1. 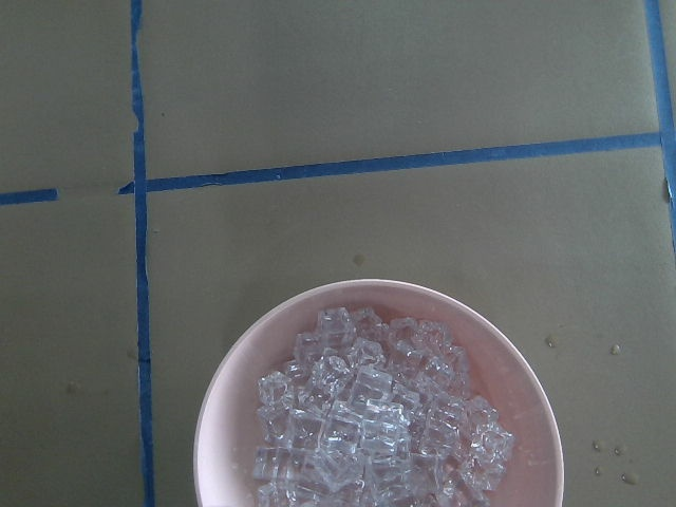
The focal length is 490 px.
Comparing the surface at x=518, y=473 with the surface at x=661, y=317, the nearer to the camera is the surface at x=518, y=473.
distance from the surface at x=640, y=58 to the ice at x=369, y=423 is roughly 33 centimetres
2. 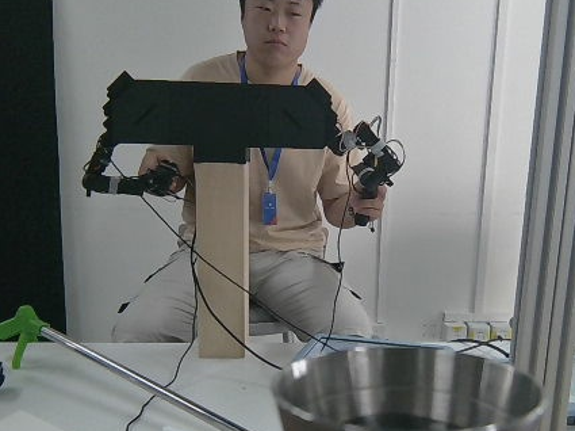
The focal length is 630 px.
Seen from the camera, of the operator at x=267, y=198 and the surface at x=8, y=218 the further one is the surface at x=8, y=218.
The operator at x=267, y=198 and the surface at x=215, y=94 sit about 56 centimetres from each other.
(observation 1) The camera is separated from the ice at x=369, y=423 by 32 centimetres.
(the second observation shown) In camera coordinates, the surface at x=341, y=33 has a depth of 249 centimetres.
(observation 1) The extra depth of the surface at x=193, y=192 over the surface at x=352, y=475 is 7 centimetres.
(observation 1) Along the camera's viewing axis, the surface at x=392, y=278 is 37 centimetres out.
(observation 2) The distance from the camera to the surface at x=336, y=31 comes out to 249 centimetres.
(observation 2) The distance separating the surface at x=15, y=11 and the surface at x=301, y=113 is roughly 159 centimetres.
